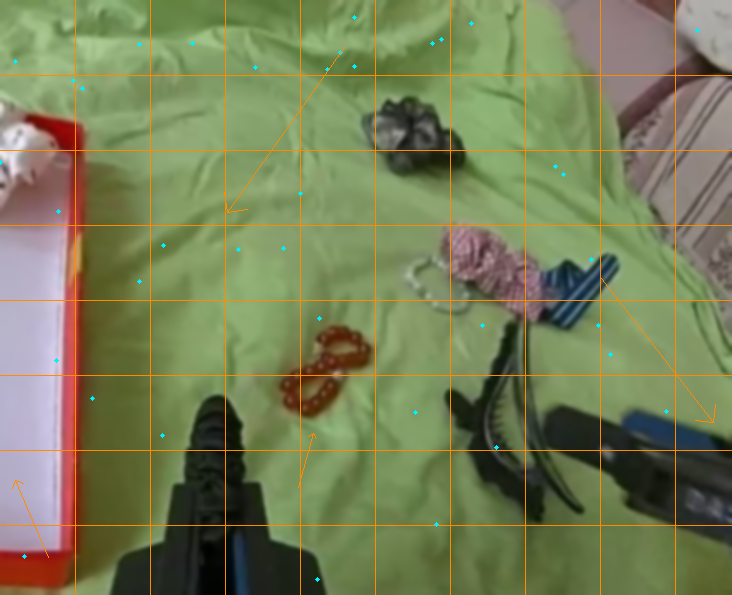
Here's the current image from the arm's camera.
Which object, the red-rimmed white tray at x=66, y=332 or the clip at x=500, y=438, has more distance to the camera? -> The clip is further away.
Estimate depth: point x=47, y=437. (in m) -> It's 0.178 m away.
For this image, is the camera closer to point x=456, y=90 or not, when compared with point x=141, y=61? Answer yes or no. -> No
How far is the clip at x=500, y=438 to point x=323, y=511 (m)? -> The distance is about 0.113 m.
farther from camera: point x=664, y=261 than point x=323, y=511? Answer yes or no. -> Yes
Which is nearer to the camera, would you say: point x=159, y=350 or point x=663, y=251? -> Closer: point x=159, y=350
